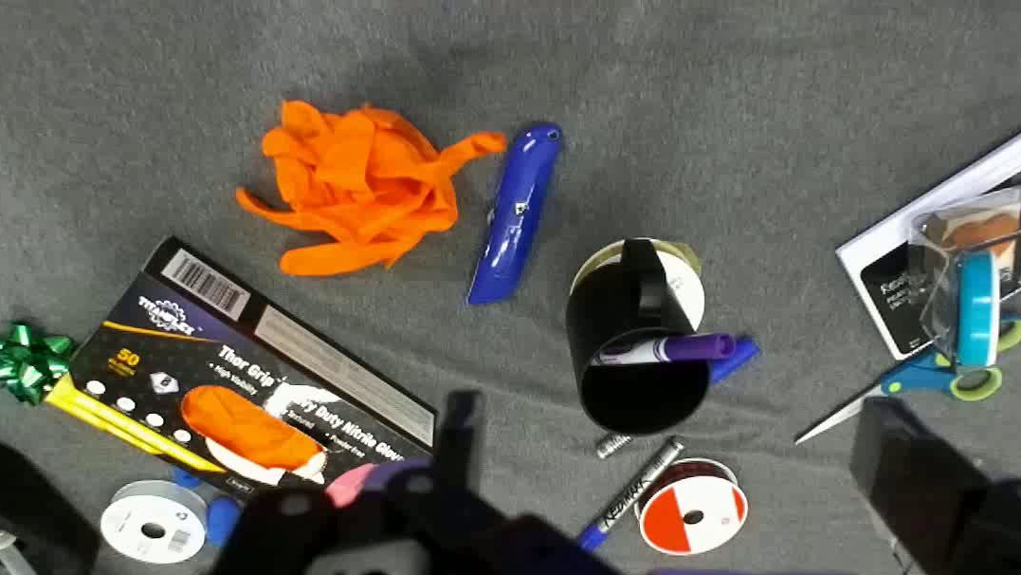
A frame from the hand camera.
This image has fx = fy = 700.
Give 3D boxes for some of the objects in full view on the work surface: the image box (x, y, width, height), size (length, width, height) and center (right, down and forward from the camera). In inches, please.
- orange nitrile glove: [236, 102, 270, 173]; [6.6, 4.4, 2.7]; [-3.4, -2.3, 18.2] in

